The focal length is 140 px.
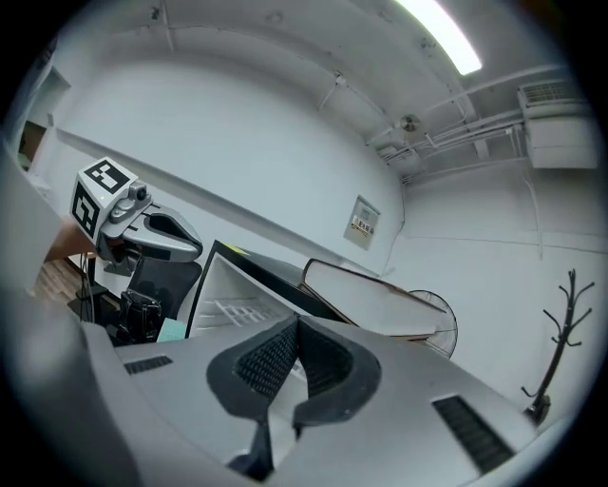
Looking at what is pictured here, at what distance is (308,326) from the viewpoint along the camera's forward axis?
0.303ft

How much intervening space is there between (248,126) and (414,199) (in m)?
2.392

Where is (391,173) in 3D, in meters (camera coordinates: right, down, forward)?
(1.363, -1.070, 1.822)

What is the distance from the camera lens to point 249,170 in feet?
3.759

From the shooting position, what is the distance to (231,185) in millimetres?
1102

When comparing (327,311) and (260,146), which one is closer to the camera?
(327,311)

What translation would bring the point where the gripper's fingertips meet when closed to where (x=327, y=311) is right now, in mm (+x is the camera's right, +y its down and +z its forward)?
(38, 27, 54)

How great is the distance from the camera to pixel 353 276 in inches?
5.50

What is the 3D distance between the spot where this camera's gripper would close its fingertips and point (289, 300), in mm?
83

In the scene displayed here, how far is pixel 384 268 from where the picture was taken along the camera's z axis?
6.091 feet

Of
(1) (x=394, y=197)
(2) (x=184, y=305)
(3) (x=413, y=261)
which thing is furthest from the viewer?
(1) (x=394, y=197)

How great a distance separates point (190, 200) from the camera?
1.076 meters

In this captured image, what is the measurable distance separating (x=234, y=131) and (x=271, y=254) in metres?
1.230

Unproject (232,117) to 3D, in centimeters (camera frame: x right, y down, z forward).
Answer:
(-65.8, -121.4, 102.3)

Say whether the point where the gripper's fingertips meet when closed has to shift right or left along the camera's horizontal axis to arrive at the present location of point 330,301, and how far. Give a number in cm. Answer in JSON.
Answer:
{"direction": "right", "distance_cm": 4.0}

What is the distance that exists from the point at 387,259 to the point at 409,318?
208.8 cm

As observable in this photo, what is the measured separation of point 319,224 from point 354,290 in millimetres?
1332

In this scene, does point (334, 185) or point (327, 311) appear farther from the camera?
point (334, 185)

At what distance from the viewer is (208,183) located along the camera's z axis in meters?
1.032

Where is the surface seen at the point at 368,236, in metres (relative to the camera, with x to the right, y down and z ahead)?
(0.837, -0.104, 1.699)

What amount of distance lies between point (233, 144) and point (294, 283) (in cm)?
142.7

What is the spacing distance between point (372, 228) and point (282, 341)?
1.905 meters

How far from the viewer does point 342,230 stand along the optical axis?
1.545m

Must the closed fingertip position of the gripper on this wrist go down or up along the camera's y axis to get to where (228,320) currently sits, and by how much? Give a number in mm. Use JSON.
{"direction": "down", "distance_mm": 161}

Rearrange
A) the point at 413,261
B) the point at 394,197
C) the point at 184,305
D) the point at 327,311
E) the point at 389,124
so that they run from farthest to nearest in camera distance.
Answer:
the point at 394,197 > the point at 413,261 > the point at 389,124 > the point at 184,305 > the point at 327,311

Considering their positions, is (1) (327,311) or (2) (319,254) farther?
(2) (319,254)

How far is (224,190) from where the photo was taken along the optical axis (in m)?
1.088
